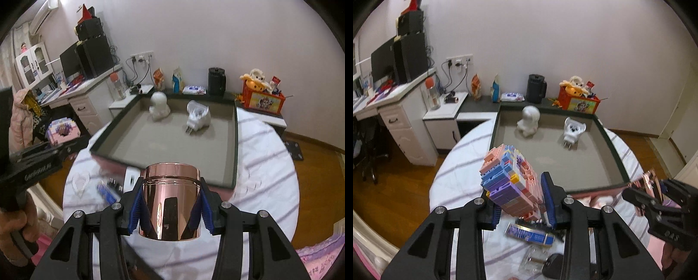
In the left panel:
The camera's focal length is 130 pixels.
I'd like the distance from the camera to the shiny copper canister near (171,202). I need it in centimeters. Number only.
8.3
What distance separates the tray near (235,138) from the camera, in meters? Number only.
0.226
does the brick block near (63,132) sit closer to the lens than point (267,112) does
yep
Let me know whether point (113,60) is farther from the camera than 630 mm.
yep
